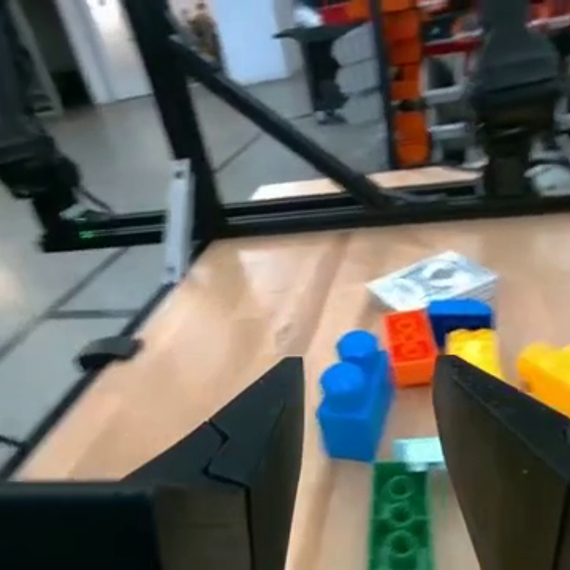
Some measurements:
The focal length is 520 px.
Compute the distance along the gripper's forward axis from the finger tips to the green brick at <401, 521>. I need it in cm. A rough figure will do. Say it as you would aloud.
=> eleven centimetres
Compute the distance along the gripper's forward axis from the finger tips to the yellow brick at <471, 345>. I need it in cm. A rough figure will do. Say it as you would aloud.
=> twenty-two centimetres
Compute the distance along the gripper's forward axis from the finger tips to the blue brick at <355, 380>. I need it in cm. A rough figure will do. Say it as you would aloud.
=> sixteen centimetres
